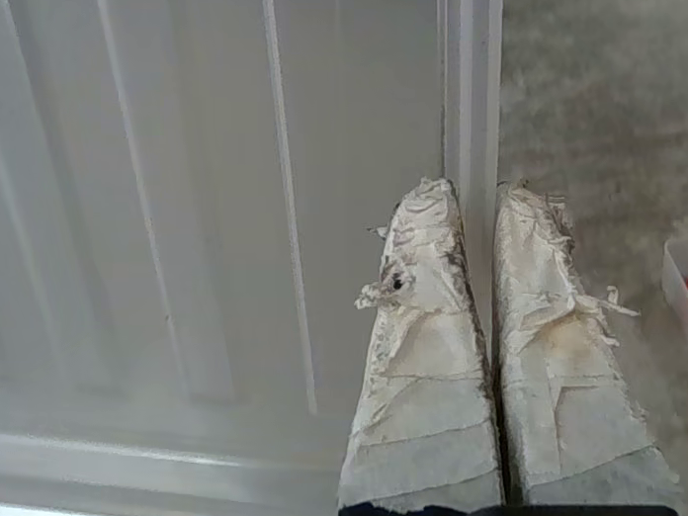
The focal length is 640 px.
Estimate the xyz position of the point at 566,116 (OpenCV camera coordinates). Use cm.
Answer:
(33.1, -21.0, 91.3)

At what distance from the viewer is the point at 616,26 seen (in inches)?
39.11

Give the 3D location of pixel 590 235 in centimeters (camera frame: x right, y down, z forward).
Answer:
(32.1, -2.8, 80.0)

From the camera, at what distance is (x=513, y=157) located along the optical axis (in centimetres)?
89.8

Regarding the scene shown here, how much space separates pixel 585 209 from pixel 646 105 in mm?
213

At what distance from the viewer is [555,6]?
41.18 inches

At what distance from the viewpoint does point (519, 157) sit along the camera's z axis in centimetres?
89.3

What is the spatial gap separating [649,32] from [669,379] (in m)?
0.59

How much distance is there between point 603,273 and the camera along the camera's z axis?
767mm

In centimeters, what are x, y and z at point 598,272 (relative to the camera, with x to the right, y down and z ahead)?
(31.9, 1.9, 76.9)

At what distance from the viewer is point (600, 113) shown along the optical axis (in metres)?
0.90

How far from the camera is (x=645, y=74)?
926 millimetres

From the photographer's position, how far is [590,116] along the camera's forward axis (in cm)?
90.4

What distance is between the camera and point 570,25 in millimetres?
1014
